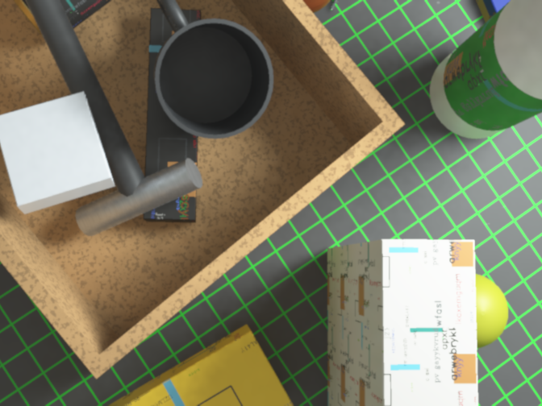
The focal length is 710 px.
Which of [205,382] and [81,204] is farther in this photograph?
[81,204]

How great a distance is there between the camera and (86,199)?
0.638 meters

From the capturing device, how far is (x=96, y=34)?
0.652m

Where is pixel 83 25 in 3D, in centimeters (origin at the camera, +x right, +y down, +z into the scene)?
(-17.3, -16.4, 65.2)

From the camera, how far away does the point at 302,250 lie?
25.72 inches

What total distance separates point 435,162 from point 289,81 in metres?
0.159

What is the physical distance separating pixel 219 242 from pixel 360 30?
0.799 feet

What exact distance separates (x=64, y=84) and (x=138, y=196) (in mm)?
145

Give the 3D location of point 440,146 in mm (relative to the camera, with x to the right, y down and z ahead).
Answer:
(162, -54, 674)

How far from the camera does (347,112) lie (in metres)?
0.606

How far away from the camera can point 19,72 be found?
0.643 meters

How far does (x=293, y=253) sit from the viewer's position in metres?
0.652

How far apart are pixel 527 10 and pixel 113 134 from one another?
1.074ft

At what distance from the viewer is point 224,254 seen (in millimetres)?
527

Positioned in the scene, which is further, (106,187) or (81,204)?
(81,204)

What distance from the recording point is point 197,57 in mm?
602
